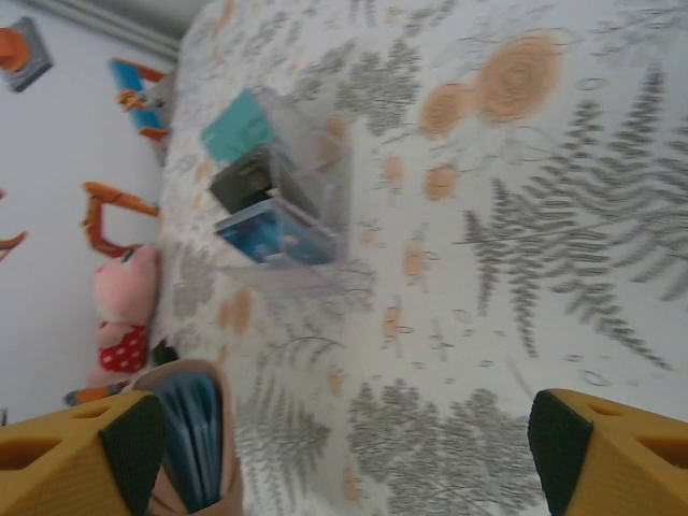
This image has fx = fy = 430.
[INFO] the teal card at (242, 128) lateral offset from the fingertips: left by 6.8 centimetres
[INFO] the teal card at (242, 128) forward distance from tips along the approach axis: 21.8 centimetres
